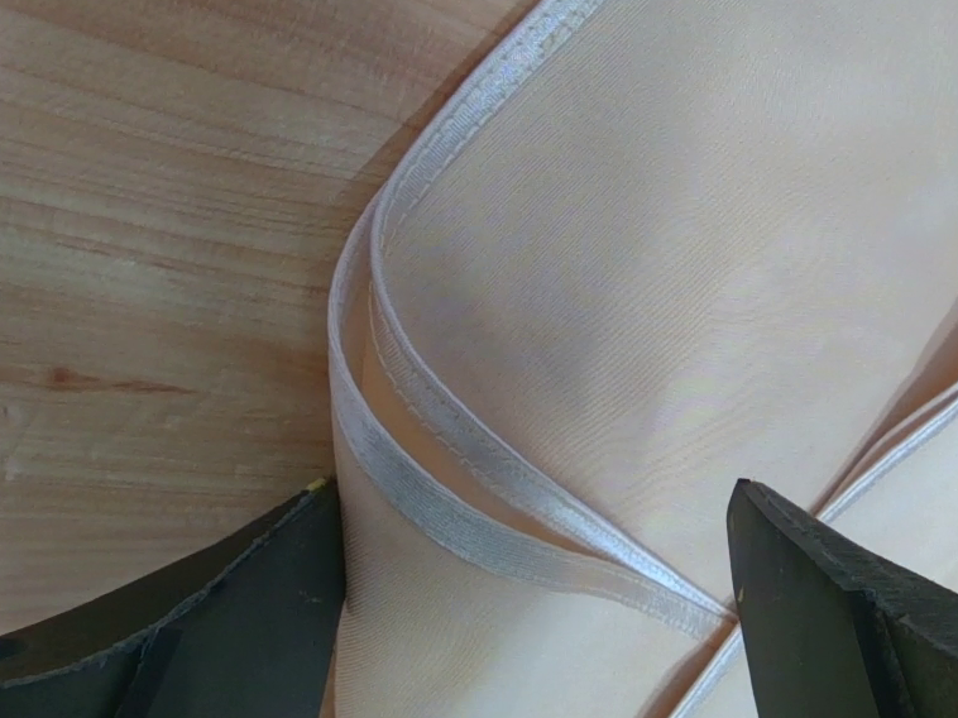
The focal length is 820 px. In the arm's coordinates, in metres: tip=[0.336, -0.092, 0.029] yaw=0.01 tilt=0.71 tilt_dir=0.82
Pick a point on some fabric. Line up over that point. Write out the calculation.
Fabric: pixel (742, 244)
Spot straight below the gripper: (492, 460)
Gap right in the picture ≈ 0.061 m
Gap up in the picture ≈ 0.037 m
Picture right, in the arm's axes = (cos(yaw), sin(yaw)) = (cos(0.01), sin(0.01)) = (1.000, 0.010)
Picture up, in the arm's axes = (-sin(yaw), cos(yaw)) = (-0.010, 1.000)
Move = gap right × picture right + gap up × picture up = 0.061 × (1.000, 0.010) + 0.037 × (-0.010, 1.000) = (0.061, 0.038) m
Target = tip + move = (0.336, -0.092) + (0.061, 0.038) = (0.397, -0.054) m
Distance to move = √(0.061² + 0.038²) = 0.072 m
Lined up to begin with (within 0.02 m)? 0.072 ≥ 0.02, so no
